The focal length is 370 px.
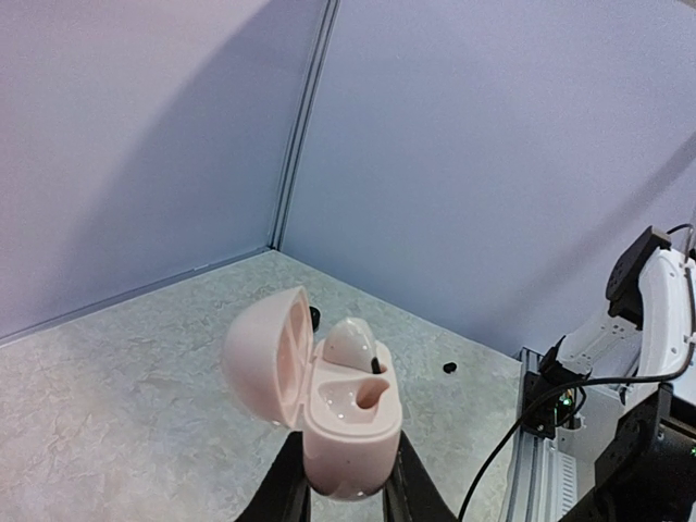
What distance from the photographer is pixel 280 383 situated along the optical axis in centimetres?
7.1

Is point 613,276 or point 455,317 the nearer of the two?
point 613,276

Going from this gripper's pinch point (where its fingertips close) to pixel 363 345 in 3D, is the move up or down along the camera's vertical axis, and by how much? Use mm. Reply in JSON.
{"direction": "up", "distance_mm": 32}

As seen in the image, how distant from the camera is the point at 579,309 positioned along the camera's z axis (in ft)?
2.422

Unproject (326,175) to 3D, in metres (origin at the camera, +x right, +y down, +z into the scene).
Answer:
(-0.048, -0.211, 0.961)

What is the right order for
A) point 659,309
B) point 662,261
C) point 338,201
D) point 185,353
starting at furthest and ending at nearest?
point 338,201, point 185,353, point 662,261, point 659,309

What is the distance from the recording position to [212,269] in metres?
0.814

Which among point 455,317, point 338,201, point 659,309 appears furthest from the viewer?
point 338,201

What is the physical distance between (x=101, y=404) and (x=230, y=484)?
20.2cm

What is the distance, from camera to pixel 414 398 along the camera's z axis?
0.575 meters

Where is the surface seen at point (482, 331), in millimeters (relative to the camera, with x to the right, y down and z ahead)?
(337, 185, 858)

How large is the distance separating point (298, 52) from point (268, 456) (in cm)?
86.9

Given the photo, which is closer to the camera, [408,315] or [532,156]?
[532,156]

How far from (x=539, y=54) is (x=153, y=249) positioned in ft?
3.013

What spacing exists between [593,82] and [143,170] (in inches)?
36.46

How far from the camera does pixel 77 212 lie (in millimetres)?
495

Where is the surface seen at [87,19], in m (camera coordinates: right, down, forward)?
(-0.372, -0.342, 0.370)

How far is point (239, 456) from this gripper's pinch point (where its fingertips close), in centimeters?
37.7

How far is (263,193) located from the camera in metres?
0.947

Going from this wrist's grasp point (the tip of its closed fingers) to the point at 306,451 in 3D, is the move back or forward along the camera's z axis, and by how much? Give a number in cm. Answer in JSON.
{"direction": "back", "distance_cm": 2.4}

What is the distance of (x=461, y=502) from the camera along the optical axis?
1.278 ft

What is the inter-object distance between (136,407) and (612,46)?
1092 millimetres

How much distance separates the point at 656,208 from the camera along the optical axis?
609mm

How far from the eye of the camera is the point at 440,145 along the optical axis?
0.810 m

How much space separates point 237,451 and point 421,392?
0.328 meters

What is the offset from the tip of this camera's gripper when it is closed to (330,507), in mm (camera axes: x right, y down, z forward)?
(-17, 235, 265)
